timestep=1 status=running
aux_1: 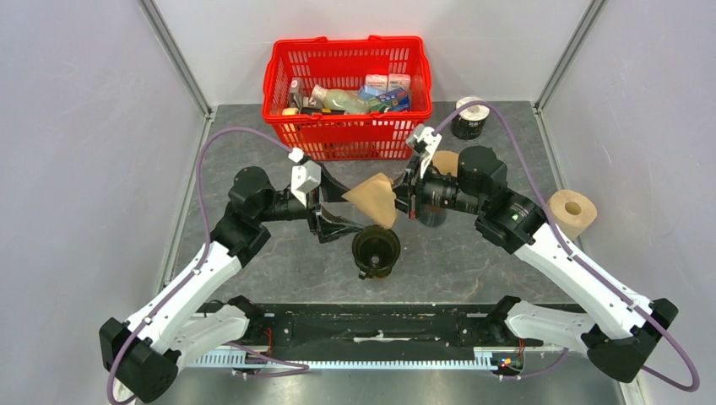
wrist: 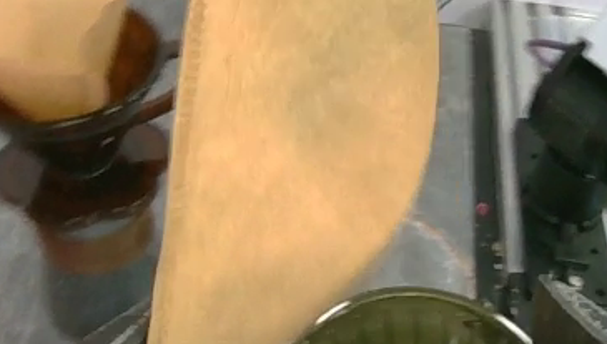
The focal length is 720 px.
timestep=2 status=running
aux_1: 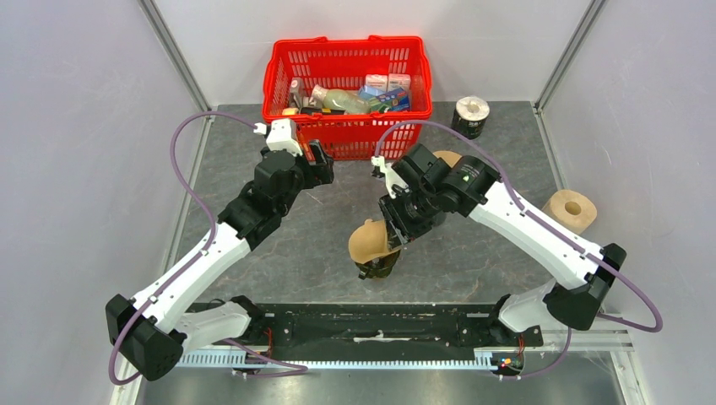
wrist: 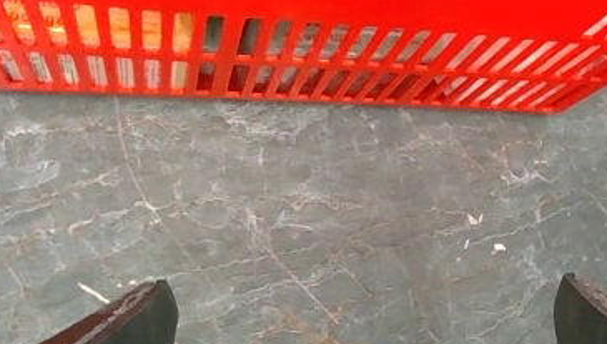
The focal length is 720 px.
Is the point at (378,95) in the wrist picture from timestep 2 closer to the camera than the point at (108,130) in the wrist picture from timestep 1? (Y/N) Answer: N.
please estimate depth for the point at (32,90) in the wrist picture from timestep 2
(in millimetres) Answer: 418 millimeters.
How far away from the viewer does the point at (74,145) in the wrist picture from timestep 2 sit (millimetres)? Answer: 424 millimeters.
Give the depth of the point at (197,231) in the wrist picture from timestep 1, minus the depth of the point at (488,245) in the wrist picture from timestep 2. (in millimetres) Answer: -336 millimeters.
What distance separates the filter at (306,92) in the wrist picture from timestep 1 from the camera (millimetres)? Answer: 138 millimeters.
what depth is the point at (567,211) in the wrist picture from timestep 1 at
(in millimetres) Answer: 548 millimeters.
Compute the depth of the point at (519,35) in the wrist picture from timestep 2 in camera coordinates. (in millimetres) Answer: 383 millimeters.
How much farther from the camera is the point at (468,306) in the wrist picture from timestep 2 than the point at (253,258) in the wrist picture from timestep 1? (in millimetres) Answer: 302 millimeters.
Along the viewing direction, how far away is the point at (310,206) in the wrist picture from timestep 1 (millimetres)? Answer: 146 millimeters.
